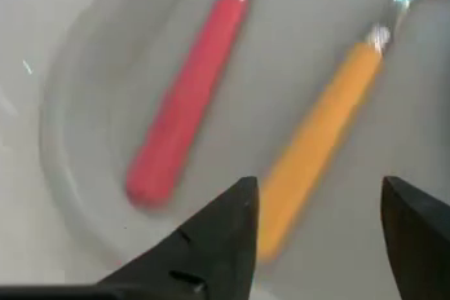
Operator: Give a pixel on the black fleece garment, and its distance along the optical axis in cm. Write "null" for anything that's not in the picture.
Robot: null
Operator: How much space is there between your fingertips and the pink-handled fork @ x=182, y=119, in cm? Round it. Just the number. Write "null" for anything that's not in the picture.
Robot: 8
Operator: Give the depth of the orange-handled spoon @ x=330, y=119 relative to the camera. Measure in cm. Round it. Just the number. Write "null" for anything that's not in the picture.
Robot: 16
